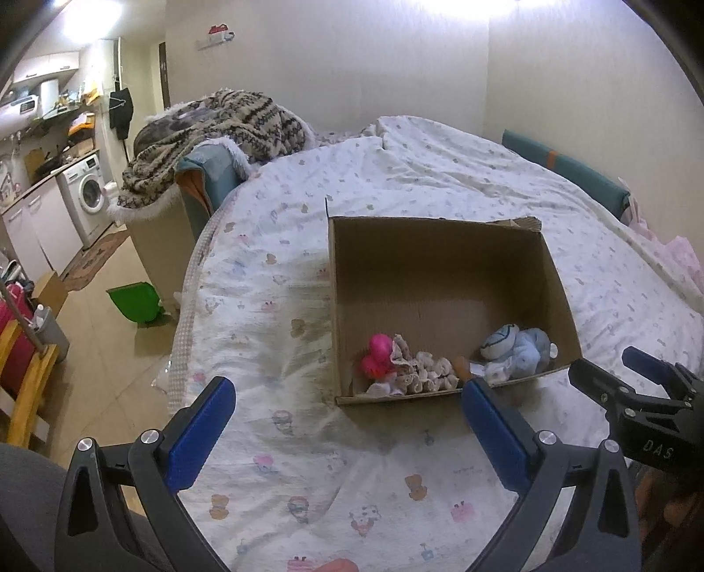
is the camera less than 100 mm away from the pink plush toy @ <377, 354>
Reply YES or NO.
NO
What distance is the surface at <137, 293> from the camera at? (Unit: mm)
Maybe 832 mm.
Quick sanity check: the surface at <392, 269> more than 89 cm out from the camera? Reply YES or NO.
NO
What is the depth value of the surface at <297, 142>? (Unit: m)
Estimated at 0.928 m.
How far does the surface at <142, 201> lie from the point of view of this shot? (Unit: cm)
Depth: 59.3 cm.
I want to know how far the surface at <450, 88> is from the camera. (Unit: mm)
The depth is 1292 mm.
